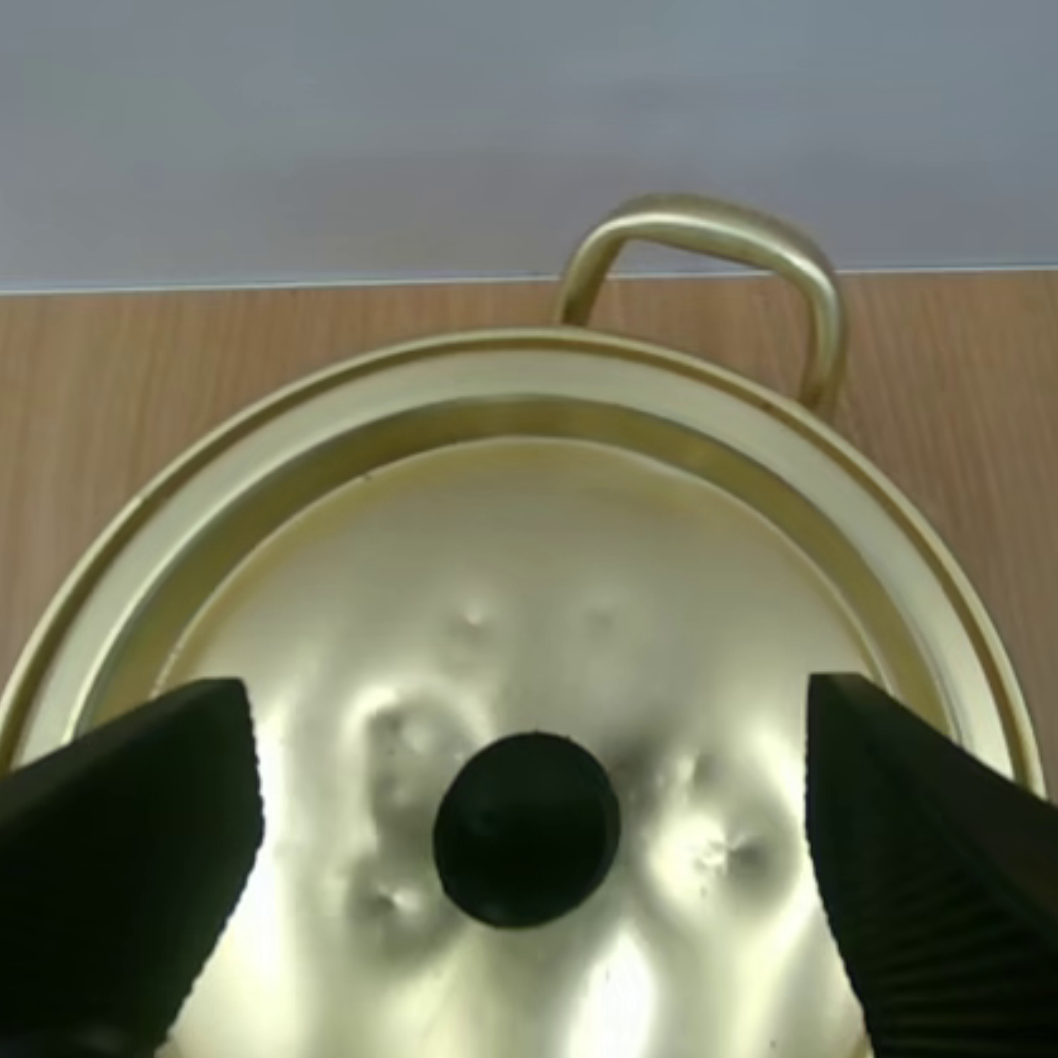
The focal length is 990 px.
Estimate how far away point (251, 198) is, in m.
0.219
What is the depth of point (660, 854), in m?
0.155
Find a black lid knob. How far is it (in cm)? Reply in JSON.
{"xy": [531, 826], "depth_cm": 14.6}
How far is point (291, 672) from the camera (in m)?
0.162
